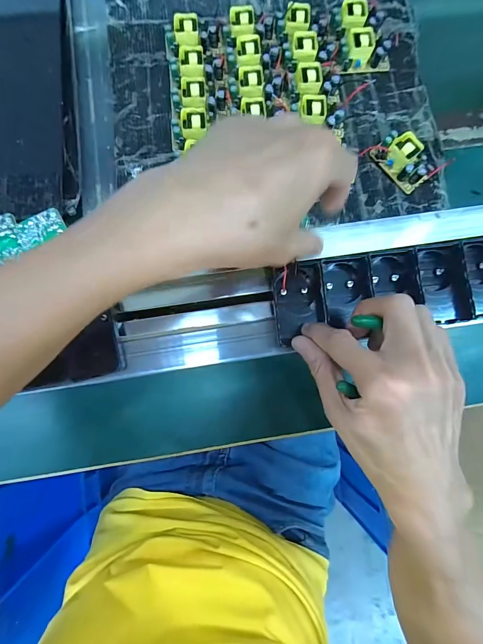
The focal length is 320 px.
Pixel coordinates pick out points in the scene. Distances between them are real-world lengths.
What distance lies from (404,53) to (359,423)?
1.413 ft

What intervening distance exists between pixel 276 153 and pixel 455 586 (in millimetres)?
316

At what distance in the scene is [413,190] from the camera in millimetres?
344

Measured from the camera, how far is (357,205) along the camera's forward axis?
345mm

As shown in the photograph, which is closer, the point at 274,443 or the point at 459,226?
the point at 459,226

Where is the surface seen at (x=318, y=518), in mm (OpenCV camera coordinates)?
(111, 284, 456)

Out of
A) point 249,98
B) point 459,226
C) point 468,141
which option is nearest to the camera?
point 459,226

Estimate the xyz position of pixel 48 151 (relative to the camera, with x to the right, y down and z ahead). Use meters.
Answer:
(-0.205, -0.181, 0.335)

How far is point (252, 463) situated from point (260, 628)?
6.57 inches

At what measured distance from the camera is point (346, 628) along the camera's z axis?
0.976 m

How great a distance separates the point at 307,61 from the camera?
0.346 meters

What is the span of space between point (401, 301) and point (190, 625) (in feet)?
1.127

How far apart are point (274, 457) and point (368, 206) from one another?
0.339 m

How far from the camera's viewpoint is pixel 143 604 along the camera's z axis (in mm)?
293

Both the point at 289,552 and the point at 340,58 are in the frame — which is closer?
the point at 340,58

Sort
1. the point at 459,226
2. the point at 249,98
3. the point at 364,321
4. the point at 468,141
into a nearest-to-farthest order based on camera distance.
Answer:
the point at 364,321 < the point at 459,226 < the point at 249,98 < the point at 468,141

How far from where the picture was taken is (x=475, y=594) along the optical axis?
0.238 meters

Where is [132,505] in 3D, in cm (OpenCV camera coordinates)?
(-14.6, 24.6, 42.4)

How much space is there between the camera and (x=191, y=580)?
0.325 metres

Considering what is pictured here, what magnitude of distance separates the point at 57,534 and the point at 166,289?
51.3cm

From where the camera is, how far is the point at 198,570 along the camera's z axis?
334 mm

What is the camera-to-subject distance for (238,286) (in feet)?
0.986
